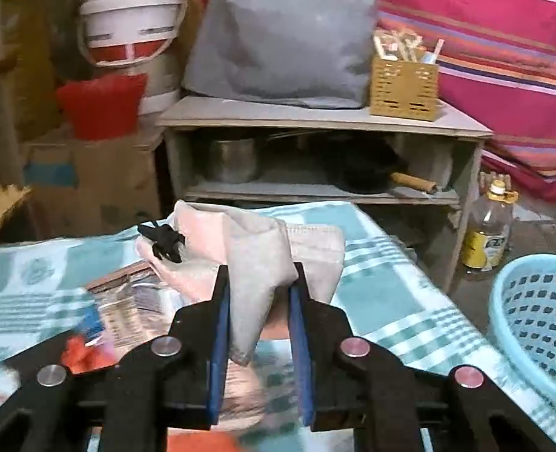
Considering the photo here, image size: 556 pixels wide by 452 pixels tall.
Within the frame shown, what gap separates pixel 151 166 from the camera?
706 millimetres

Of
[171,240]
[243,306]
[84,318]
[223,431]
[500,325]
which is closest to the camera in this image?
[243,306]

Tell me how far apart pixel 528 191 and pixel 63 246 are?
1568 millimetres

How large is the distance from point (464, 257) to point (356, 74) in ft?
2.384

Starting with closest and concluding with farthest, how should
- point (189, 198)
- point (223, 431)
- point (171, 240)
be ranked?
point (171, 240) → point (223, 431) → point (189, 198)

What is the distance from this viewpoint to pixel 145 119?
2.848 feet

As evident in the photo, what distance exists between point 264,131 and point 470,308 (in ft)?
2.678

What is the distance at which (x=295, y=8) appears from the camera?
74.3 cm

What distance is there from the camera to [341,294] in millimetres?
396

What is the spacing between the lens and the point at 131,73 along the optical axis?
0.876 meters

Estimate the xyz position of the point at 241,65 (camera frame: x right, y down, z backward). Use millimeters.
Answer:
(-90, -399, -872)

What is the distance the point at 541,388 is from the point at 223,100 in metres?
0.906

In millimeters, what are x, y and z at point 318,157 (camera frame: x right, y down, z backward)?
(117, -195, -1061)

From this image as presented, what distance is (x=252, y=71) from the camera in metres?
0.861

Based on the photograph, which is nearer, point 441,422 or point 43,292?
point 441,422

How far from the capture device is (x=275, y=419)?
0.878 feet

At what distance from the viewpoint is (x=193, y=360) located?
0.249 feet

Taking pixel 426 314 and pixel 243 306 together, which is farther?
pixel 426 314

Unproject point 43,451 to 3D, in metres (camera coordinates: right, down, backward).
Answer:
(-0.038, 0.040, -0.045)

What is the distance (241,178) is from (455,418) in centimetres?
92.3

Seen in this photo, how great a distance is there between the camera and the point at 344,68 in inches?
31.13

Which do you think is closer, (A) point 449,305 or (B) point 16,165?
(A) point 449,305

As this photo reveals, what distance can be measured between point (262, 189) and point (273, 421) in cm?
71.3
